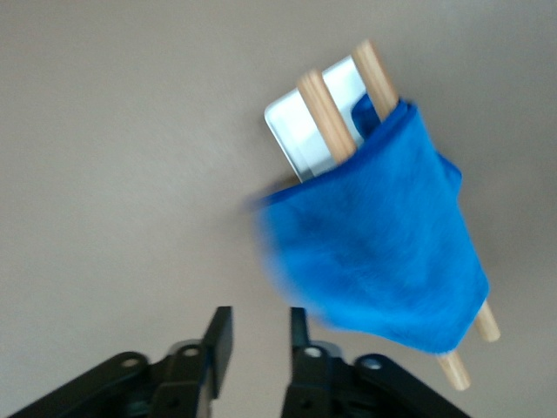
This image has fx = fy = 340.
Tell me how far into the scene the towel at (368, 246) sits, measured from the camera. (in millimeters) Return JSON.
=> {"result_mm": 204}
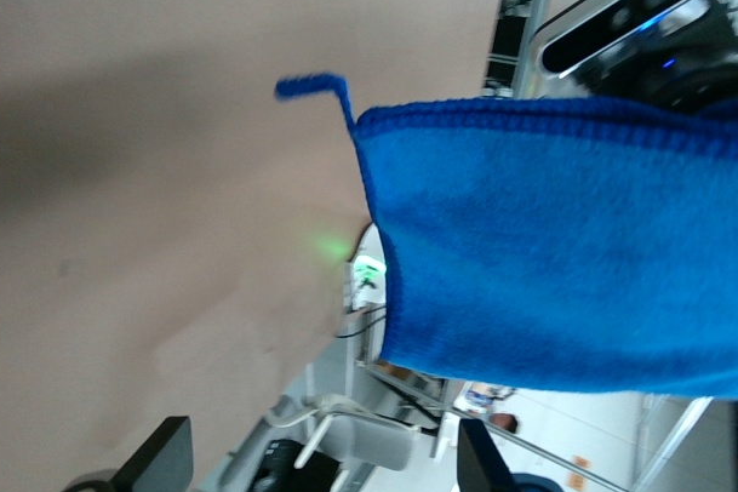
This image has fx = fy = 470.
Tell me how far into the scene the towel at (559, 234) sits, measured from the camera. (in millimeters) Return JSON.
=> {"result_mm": 167}
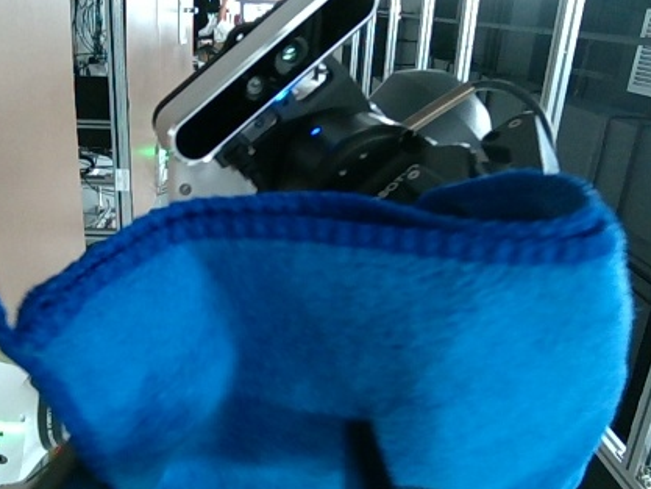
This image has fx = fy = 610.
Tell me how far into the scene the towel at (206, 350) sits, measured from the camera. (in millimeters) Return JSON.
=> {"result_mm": 133}
